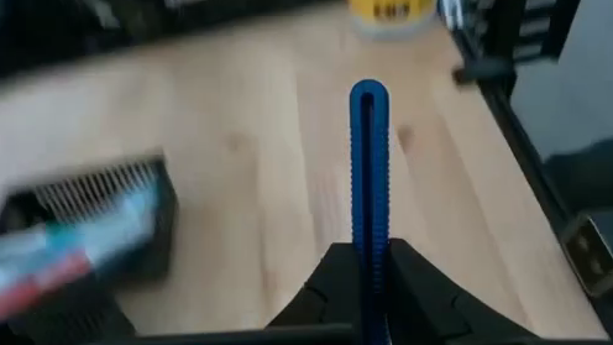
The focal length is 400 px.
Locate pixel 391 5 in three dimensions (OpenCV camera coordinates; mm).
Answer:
(93, -183, 436)

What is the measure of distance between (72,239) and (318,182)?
0.667 ft

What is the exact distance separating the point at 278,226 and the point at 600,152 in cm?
28.8

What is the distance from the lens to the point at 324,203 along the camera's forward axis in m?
0.35

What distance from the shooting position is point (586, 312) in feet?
0.83

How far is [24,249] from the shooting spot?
1.033ft

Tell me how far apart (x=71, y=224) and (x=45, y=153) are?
15.4 centimetres

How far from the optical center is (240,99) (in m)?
0.46

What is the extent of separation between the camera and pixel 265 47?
0.50 m

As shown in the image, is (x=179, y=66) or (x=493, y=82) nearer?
(x=493, y=82)

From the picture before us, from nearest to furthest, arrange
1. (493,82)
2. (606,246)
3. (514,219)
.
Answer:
(606,246)
(514,219)
(493,82)

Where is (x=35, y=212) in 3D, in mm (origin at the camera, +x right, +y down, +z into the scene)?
(-250, 37, 386)

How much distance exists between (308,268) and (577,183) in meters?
0.23

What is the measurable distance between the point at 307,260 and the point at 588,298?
0.21 m

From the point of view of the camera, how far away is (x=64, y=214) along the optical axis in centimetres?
38.2

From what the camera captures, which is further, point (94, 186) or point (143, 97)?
point (143, 97)

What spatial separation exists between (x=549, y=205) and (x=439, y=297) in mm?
289

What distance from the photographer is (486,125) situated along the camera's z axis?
0.36m

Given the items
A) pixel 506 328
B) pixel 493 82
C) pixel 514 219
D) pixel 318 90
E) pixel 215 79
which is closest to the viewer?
pixel 506 328

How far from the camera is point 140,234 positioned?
13.35 inches

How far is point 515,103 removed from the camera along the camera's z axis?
36.4 centimetres

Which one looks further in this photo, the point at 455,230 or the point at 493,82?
the point at 493,82

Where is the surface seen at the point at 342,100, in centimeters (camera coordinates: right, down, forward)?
(3.9, -7.5, 42.0)
